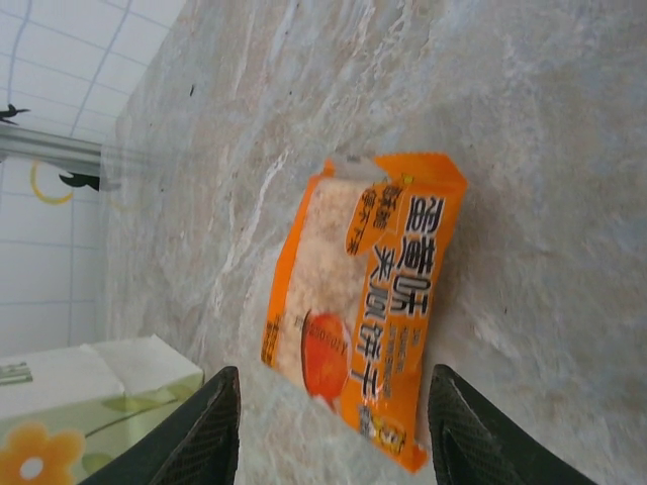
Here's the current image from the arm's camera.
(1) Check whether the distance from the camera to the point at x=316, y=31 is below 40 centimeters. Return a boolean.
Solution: true
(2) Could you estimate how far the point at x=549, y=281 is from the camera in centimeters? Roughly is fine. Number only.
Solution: 10
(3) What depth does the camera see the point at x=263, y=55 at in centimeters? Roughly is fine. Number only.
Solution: 23
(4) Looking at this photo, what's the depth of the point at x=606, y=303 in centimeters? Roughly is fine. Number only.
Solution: 9
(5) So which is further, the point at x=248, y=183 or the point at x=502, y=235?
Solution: point at x=248, y=183
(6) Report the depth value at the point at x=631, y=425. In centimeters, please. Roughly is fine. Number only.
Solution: 9
